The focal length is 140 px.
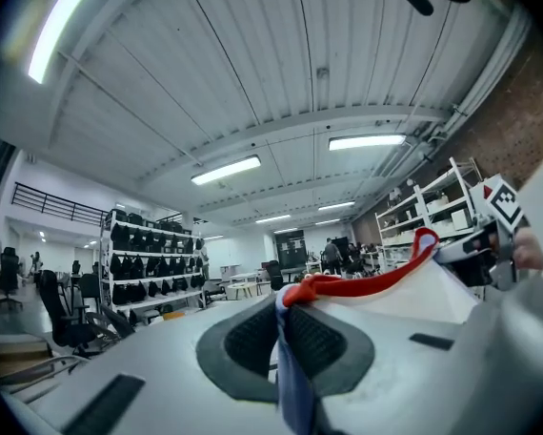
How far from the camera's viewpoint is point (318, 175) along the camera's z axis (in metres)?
3.30

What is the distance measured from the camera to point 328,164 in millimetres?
2902

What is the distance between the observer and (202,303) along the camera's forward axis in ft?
10.37

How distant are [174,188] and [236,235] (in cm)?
256.4

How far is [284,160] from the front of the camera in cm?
265.9

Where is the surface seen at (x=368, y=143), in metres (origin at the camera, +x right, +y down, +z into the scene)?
(1.378, -1.084, 1.693)

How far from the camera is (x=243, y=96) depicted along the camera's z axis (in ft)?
4.49

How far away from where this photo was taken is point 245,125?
5.855 ft

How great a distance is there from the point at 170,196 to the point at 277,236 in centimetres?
380.9

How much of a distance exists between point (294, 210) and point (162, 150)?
154.62 inches

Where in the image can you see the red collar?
(352, 285)

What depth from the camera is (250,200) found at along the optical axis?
152.79 inches

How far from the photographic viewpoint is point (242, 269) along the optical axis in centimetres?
466.7

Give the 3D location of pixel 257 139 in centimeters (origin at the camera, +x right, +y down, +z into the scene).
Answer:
(-19.5, -106.5, 183.2)

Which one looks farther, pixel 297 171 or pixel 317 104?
pixel 297 171

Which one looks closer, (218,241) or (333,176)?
(333,176)

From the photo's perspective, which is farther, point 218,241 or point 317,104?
point 218,241

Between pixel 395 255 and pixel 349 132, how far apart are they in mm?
3230
